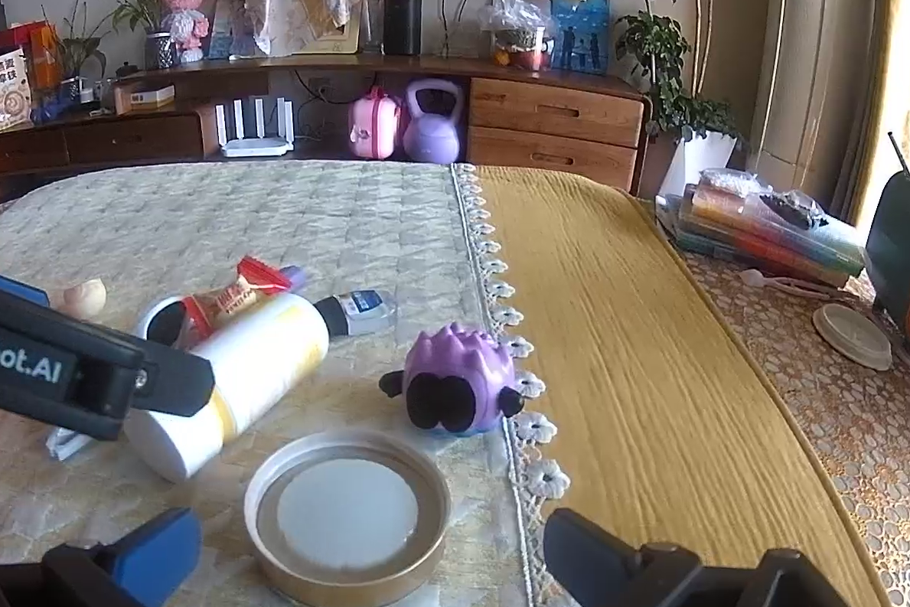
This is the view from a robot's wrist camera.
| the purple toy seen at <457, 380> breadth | 5.4 centimetres |
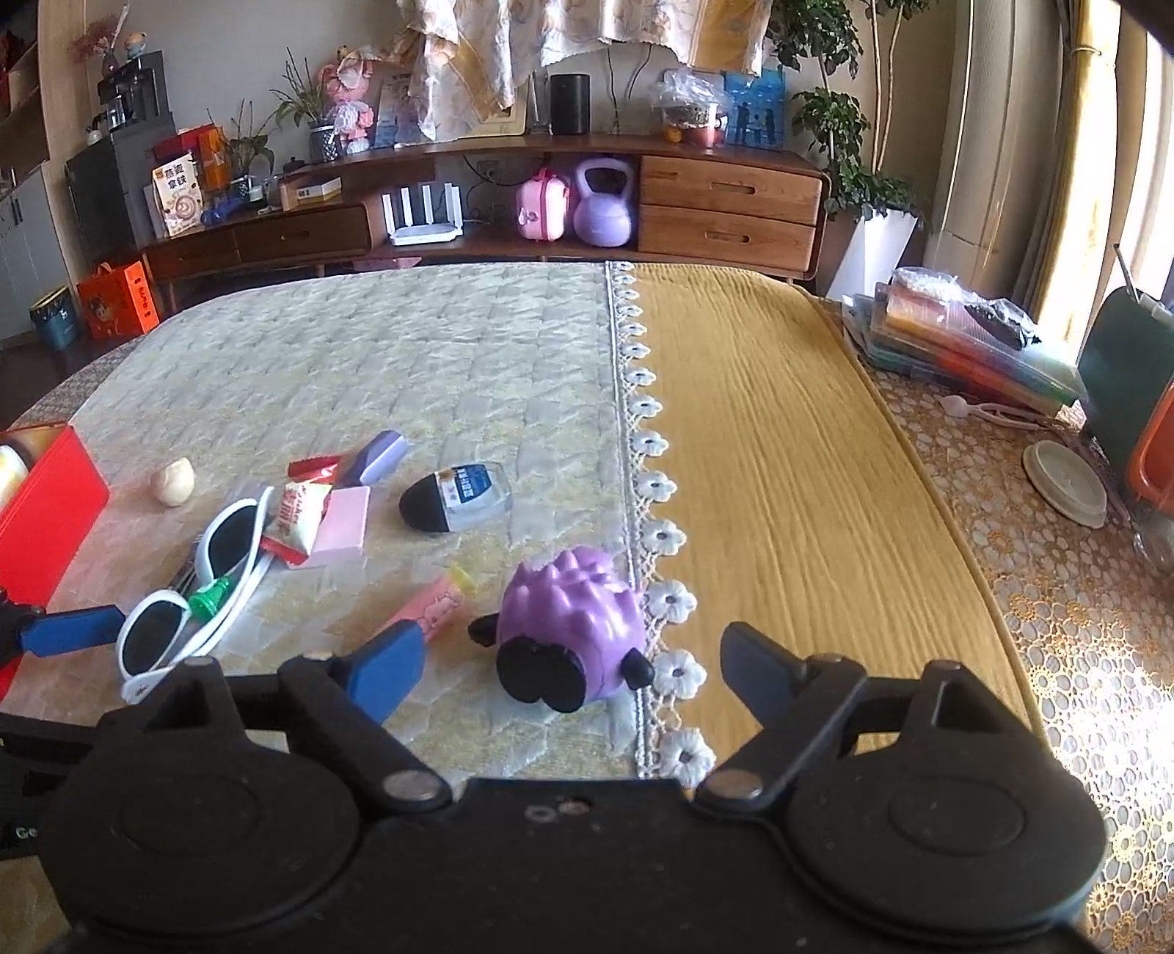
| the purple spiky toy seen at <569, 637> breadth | 4.9 centimetres |
